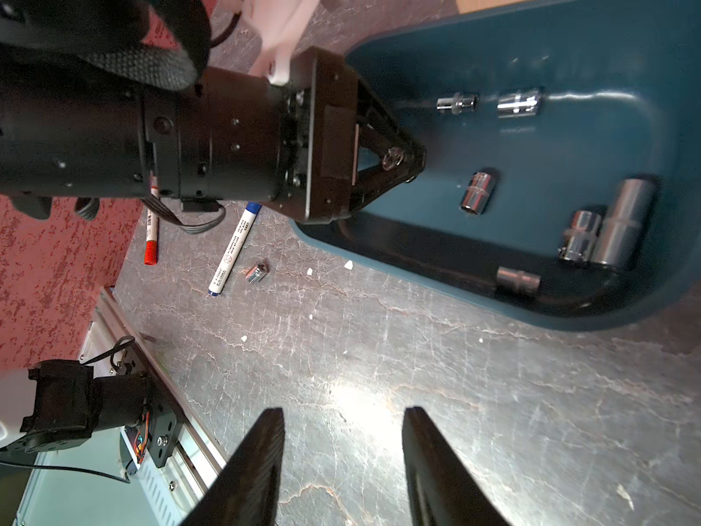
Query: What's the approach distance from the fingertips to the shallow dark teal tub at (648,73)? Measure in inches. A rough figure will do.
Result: 5 in
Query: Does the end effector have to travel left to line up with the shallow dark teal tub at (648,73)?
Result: no
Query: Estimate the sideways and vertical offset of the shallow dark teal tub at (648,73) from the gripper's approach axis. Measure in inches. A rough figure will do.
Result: 7 in to the right, 4 in up
